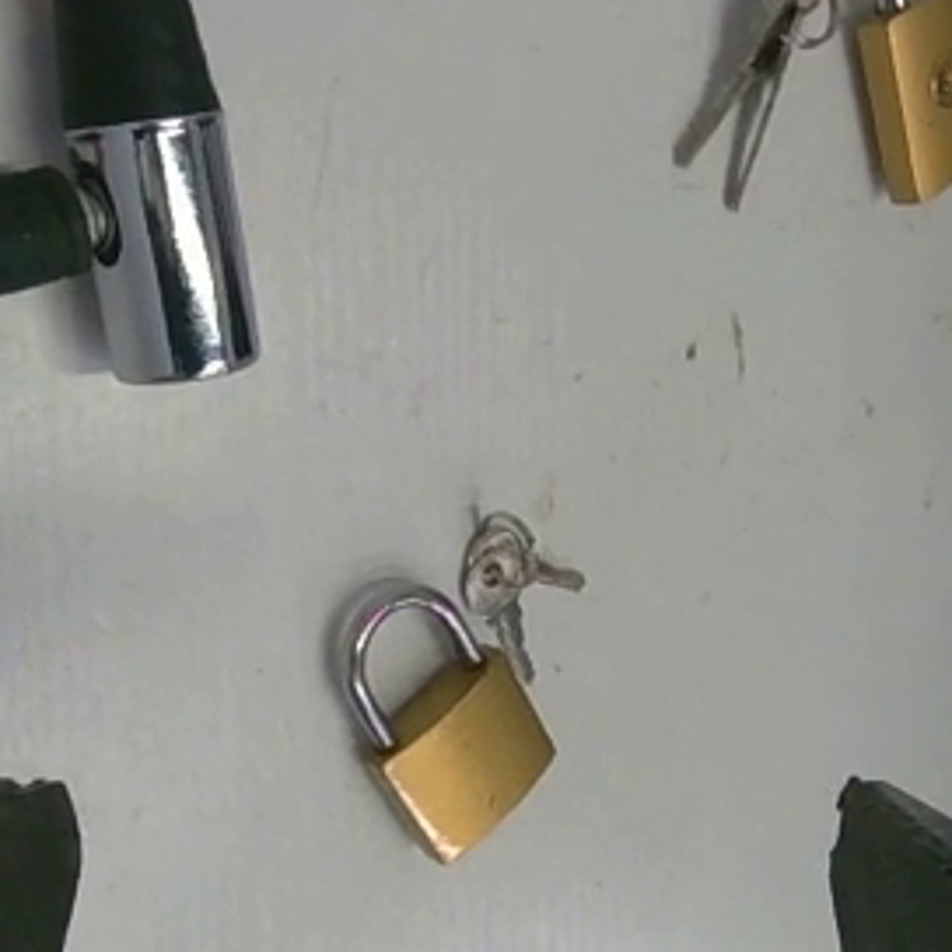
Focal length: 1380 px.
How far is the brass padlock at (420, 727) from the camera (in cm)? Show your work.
Physical span ≈ 3.5 cm
Endpoints: (370, 762), (508, 667)
Apparent span = √((508 − 370)² + (762 − 667)²) = 168 px
Depth = focal length × physical span / apparent span = 1380 × 3.5 / 168 = 28.8 cm
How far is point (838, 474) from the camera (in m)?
0.359
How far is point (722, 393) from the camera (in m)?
0.325
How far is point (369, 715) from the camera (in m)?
0.274
